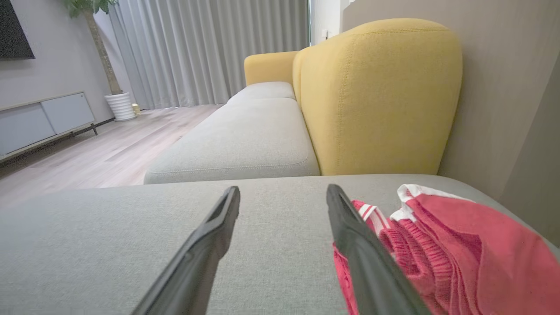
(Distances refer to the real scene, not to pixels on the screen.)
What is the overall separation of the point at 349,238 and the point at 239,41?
3.937 meters

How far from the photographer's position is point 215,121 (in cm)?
100.2

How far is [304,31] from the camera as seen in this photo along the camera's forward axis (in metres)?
3.276

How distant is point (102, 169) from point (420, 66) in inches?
78.03

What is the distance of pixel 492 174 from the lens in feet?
1.465

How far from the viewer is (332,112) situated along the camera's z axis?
0.549 meters

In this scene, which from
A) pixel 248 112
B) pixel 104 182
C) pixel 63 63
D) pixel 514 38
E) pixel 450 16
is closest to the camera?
pixel 514 38

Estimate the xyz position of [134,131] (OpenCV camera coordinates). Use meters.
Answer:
(-1.701, -0.501, 2.484)

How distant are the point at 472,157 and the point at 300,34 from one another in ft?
11.575

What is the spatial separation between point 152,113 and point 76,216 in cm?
371.4

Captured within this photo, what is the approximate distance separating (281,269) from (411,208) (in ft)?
0.524

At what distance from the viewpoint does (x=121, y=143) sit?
6.916 ft

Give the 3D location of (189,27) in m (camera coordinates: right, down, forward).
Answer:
(-1.396, -2.261, 3.244)

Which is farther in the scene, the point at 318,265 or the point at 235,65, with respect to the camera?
the point at 235,65

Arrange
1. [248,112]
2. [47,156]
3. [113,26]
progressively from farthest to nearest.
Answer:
[113,26], [47,156], [248,112]

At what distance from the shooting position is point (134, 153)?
5.978ft

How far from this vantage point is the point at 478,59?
1.482 ft

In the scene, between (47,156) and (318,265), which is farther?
(47,156)

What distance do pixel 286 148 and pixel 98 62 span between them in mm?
3697

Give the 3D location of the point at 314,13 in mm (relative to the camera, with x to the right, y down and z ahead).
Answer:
(430, -2047, 2690)

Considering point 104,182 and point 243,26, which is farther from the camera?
point 243,26

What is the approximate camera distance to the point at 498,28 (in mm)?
402

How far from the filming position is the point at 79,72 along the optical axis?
262.7 cm
